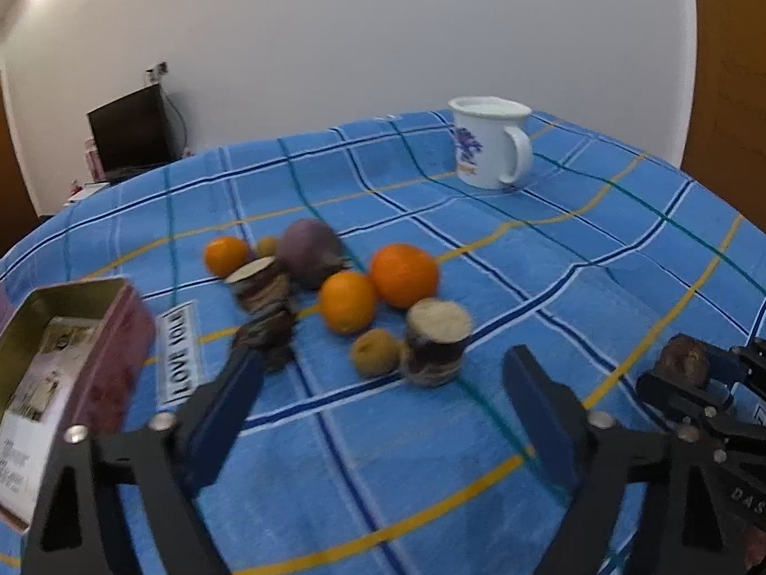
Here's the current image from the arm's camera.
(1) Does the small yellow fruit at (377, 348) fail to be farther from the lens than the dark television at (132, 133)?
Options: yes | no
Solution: yes
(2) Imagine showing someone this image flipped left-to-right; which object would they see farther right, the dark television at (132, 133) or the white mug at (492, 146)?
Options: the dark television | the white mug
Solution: the dark television
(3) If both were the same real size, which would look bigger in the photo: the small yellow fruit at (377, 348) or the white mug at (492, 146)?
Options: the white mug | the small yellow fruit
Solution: the small yellow fruit
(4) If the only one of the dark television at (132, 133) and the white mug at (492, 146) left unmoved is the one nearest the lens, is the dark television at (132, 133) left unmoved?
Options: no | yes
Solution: no
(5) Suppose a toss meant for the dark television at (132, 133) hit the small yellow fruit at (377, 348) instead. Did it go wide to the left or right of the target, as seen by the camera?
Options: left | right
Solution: right
